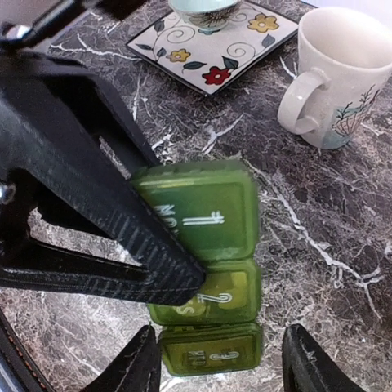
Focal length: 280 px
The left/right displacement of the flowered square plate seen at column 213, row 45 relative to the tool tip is 1.3 centimetres to the left.
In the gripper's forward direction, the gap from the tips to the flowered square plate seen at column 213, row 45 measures 38.0 centimetres.
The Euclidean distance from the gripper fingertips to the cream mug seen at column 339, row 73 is 19.8 centimetres.
